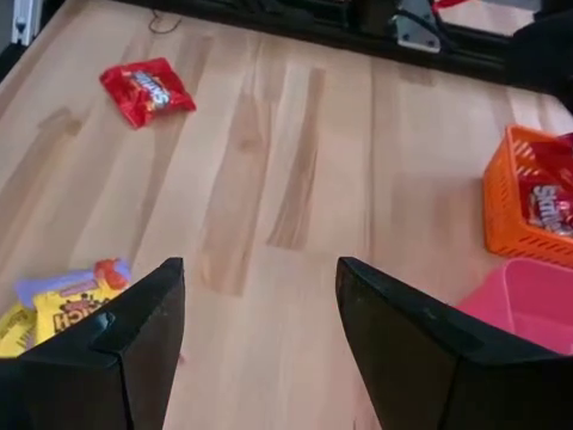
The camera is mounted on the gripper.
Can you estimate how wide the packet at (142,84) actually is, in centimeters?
6.8 cm
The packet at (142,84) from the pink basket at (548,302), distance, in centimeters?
39.2 cm
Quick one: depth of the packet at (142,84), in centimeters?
38.2 cm
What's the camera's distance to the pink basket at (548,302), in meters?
0.288 m
